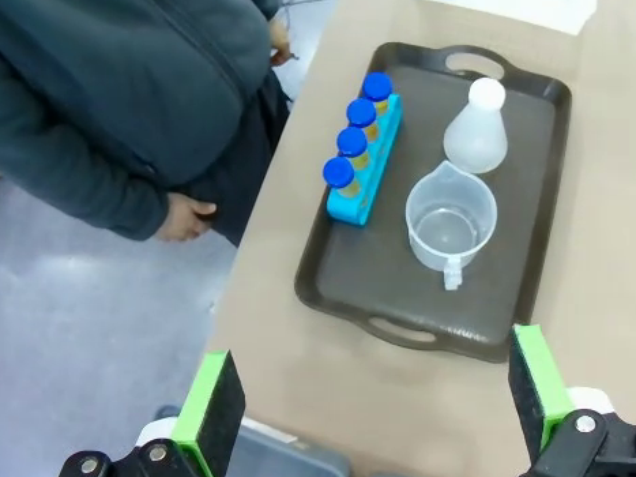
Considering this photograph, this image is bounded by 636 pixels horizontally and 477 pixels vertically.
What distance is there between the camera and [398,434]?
56.5cm

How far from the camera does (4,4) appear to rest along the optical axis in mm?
373

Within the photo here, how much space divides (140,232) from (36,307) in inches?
54.34

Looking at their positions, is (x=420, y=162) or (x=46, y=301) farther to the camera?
(x=46, y=301)

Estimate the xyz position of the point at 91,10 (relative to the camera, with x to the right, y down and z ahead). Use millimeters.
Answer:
(-245, -242, 454)

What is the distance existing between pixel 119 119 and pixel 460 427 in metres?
0.556

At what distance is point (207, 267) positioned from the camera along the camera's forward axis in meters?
1.662

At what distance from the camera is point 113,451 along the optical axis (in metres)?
1.559

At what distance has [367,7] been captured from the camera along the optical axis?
2.372 ft

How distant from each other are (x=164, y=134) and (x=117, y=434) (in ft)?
4.492

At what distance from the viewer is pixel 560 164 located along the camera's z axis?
0.574m

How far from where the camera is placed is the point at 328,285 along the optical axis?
62.3cm

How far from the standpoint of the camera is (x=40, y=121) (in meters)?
0.511

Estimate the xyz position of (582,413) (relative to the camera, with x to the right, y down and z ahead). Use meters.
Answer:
(0.057, 0.039, 0.093)

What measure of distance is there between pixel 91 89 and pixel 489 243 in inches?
20.13

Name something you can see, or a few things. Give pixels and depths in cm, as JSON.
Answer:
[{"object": "tray", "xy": [516, 206], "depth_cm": 60.0}]

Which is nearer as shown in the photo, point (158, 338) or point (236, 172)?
point (236, 172)

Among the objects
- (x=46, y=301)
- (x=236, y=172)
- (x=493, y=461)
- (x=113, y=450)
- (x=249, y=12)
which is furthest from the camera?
(x=46, y=301)
